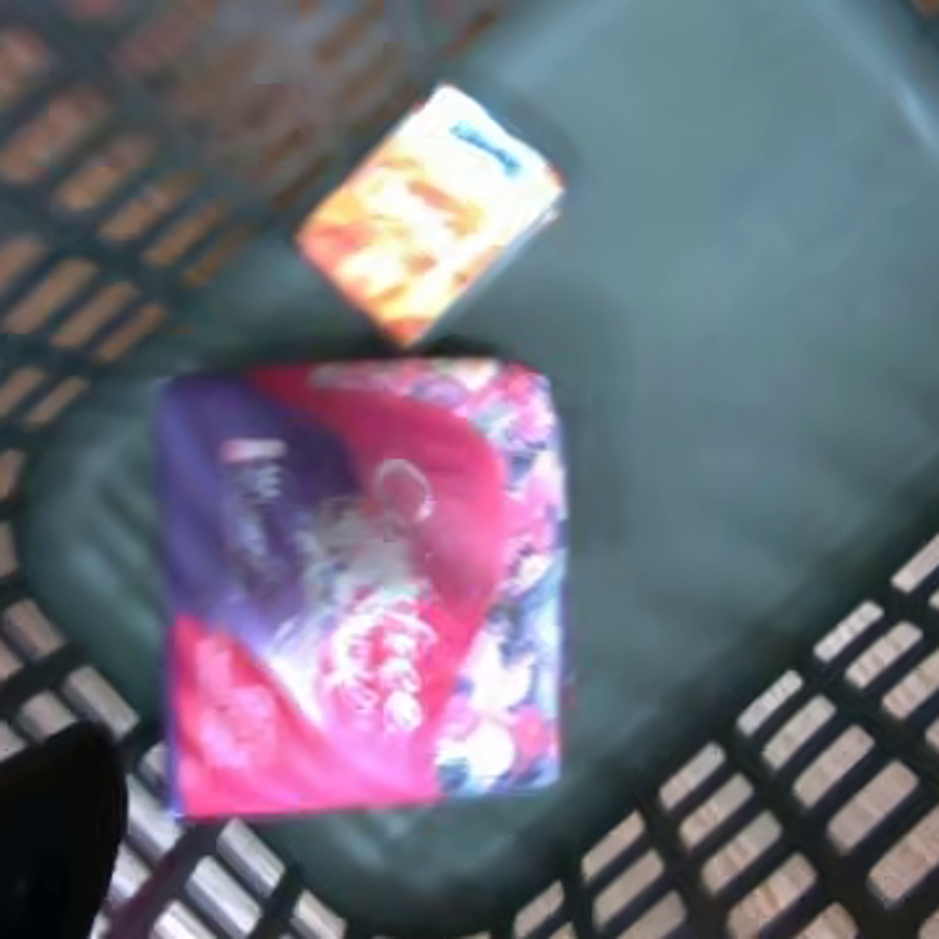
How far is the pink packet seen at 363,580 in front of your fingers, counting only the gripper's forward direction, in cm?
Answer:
Roughly 13 centimetres.
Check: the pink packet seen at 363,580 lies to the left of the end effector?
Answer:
yes
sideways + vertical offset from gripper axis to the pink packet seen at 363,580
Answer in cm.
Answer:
Left by 5 centimetres, then down by 6 centimetres.
